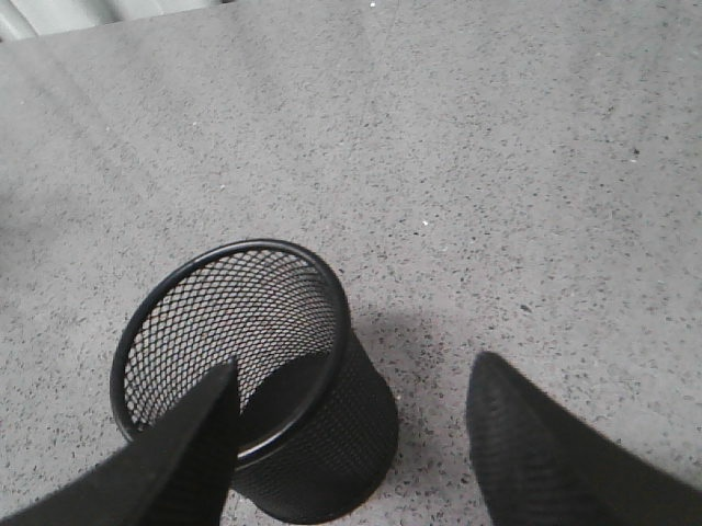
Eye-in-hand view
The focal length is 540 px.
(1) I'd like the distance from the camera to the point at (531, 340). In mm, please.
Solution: 262 millimetres
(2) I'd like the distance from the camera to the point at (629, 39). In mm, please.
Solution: 376 millimetres
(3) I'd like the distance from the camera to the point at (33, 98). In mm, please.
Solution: 590 millimetres
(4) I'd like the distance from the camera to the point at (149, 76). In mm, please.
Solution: 544 millimetres
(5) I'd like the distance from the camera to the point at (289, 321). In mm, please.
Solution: 260 millimetres
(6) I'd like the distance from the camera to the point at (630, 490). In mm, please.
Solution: 65 millimetres
